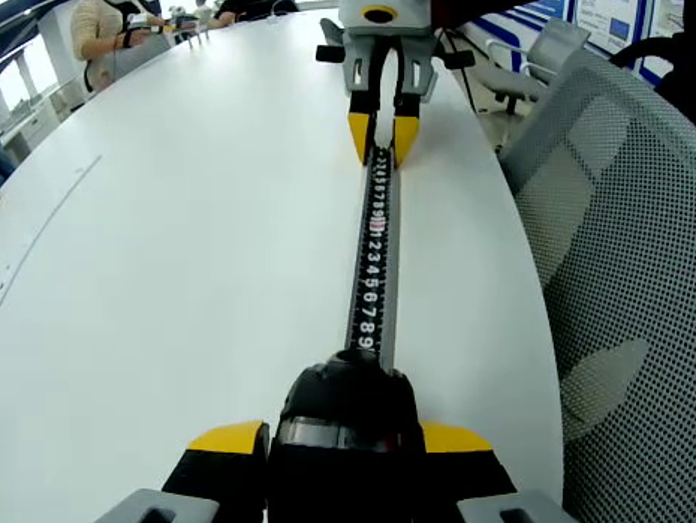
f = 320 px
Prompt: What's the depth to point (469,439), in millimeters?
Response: 88 mm

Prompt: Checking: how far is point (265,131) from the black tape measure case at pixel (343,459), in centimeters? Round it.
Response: 37 cm

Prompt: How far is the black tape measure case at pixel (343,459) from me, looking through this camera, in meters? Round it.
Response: 0.08 m

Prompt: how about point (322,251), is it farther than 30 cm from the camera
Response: no

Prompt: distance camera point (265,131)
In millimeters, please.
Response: 356 mm

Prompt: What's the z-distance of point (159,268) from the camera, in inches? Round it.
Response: 9 in

